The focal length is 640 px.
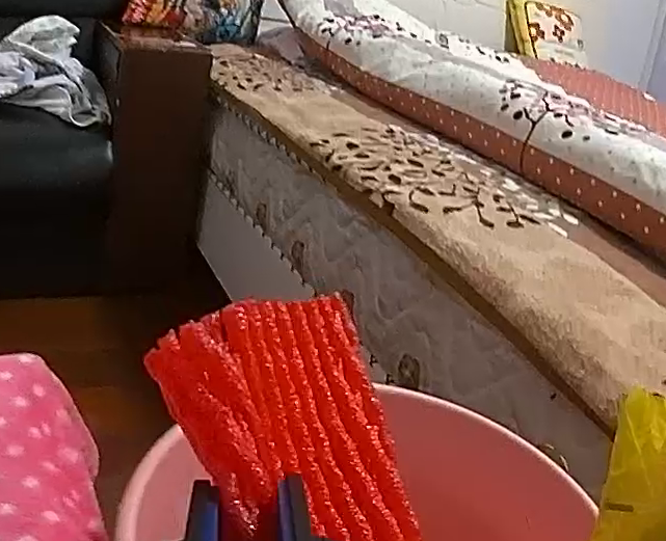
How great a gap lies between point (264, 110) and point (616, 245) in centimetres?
62.3

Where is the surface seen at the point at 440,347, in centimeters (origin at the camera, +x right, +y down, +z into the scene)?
(11.5, 8.0, 67.6)

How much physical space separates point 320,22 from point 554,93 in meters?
0.654

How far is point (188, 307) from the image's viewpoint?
1333mm

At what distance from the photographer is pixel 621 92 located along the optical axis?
1821mm

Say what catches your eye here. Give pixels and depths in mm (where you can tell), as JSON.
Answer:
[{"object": "red foam net", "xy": [297, 439]}, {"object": "pink bucket", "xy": [495, 512], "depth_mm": 323}]

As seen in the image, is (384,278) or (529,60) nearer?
(384,278)

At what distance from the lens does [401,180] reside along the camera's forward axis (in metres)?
0.797

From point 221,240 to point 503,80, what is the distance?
24.45 inches

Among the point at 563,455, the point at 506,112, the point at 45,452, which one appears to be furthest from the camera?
the point at 506,112

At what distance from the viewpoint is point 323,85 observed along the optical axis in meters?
1.268

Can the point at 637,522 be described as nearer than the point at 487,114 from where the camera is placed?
Yes

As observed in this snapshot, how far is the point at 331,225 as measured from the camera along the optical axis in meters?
0.877

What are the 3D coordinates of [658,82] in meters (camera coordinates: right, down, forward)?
(1.625, -0.949, 2.789)

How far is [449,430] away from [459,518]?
0.172 ft

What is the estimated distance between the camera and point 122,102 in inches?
44.63

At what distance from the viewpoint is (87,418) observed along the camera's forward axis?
0.983 m

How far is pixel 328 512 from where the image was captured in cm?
12.6
